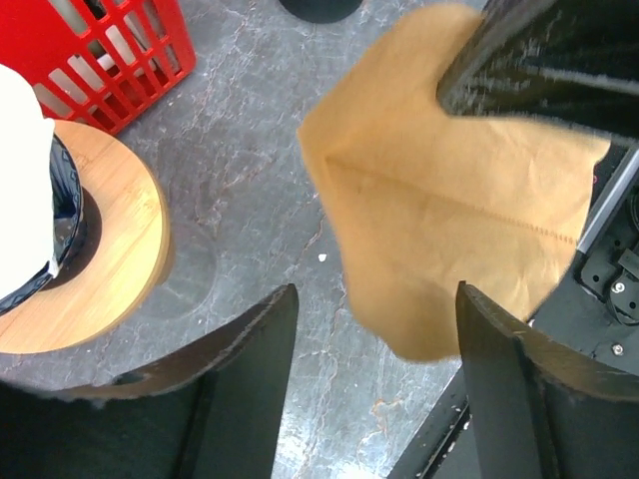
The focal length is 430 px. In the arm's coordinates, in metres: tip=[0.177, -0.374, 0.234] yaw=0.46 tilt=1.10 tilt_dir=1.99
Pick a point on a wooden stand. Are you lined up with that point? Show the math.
Wooden stand: at (77, 309)
Going straight down, the gripper lands at: (377, 294)
Error right in the picture: about -0.144 m
Error up in the picture: about -0.001 m
Picture right, in the arm's axes = (cos(yaw), sin(yaw)) = (cos(0.46), sin(0.46)) = (0.896, 0.444)
Picture up, in the arm's axes = (-sin(yaw), cos(yaw)) = (-0.444, 0.896)
Move = error right * picture right + error up * picture up = -0.144 * (0.896, 0.444) + (-0.001) * (-0.444, 0.896) = (-0.129, -0.065) m
Target = tip + move = (0.177, -0.374) + (-0.129, -0.065) = (0.048, -0.439) m
Distance to move = sqrt((-0.129)^2 + (-0.065)^2) = 0.144 m
Lined up (within 0.02 m)? 0.144 >= 0.02, so no
